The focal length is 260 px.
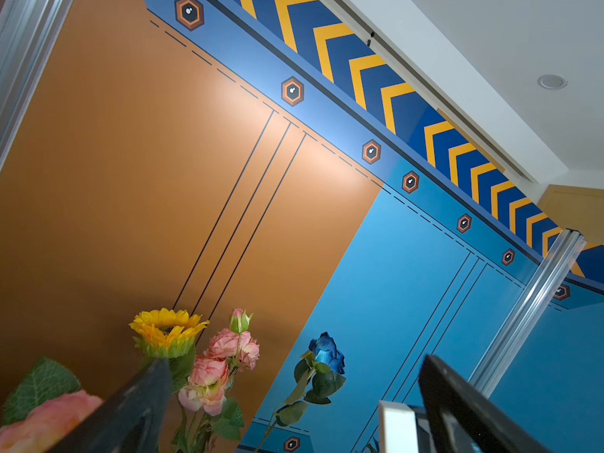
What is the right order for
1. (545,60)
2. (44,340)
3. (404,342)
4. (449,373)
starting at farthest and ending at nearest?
1. (545,60)
2. (404,342)
3. (44,340)
4. (449,373)

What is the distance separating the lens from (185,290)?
0.509 meters

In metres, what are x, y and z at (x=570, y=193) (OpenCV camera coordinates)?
(2.162, -0.252, 2.143)

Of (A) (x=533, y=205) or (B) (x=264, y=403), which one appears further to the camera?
(A) (x=533, y=205)

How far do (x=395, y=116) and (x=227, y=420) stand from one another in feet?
1.859

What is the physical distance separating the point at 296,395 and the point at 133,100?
502 mm

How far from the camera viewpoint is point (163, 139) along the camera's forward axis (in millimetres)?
439

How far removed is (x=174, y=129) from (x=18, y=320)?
16.23 inches

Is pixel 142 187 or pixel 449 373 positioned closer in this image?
pixel 449 373

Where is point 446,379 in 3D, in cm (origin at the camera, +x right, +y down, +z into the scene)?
(4.7, 4.6, 8.6)

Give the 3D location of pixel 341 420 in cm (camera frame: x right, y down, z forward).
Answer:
(10.3, 48.0, 70.1)

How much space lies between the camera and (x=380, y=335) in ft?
2.193

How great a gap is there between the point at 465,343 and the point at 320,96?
29.23 inches

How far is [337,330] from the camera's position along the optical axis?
24.83 inches

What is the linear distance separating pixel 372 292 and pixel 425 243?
0.171 metres

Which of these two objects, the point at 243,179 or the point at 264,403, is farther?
the point at 264,403

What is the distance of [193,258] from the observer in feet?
1.638

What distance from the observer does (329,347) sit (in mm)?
410

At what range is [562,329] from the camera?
0.693 meters

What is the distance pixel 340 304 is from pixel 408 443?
1.479 ft

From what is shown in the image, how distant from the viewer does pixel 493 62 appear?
1.730m

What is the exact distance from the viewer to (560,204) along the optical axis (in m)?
2.165

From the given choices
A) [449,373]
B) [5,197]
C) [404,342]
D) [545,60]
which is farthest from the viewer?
[545,60]
